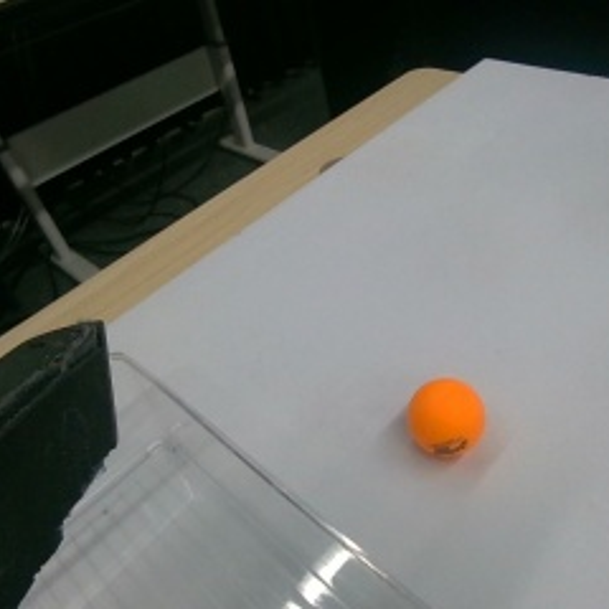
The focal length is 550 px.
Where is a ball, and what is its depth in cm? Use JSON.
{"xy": [447, 419], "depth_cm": 27.7}
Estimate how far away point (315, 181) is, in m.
0.53
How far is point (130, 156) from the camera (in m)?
2.29
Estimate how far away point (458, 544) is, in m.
0.27
